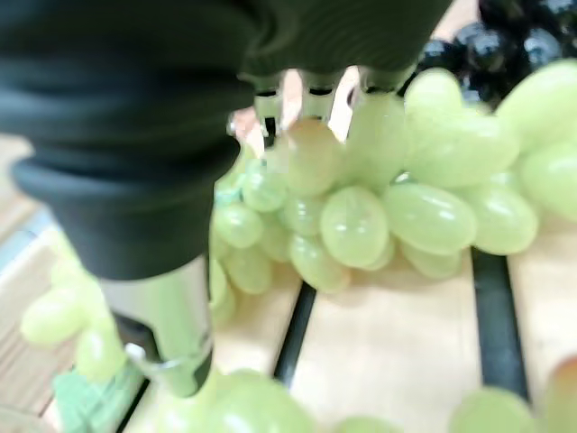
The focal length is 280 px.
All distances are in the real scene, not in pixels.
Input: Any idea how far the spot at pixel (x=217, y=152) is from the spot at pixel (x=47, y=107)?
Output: Approximately 2.8 cm.
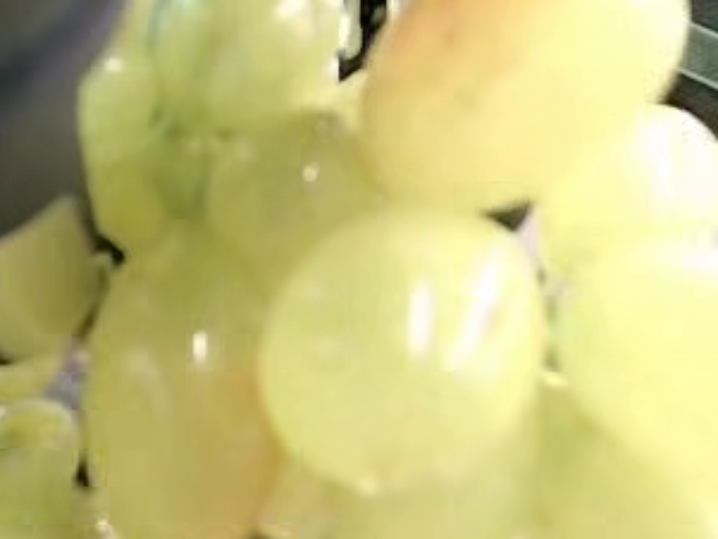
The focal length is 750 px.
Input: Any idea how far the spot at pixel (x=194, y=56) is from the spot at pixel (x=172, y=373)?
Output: Approximately 4.6 cm.
